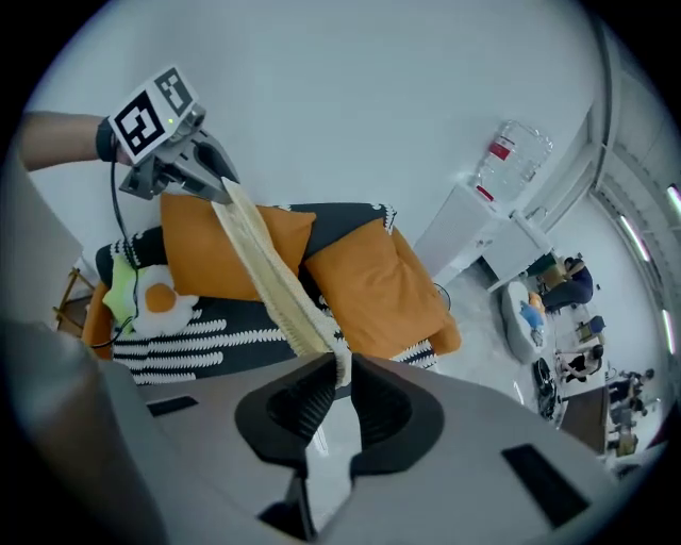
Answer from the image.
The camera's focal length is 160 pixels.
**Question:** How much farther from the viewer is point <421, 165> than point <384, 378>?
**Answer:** Approximately 0.557 m.

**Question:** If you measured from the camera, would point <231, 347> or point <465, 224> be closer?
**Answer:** Point <231, 347>.

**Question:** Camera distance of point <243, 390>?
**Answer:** Approximately 0.053 m.

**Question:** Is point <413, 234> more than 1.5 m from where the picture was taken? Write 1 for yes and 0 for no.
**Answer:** 0

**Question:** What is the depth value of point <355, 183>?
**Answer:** Approximately 0.640 m.

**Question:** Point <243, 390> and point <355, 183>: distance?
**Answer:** Approximately 0.739 m.

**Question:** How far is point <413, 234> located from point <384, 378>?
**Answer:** Approximately 1.139 m.

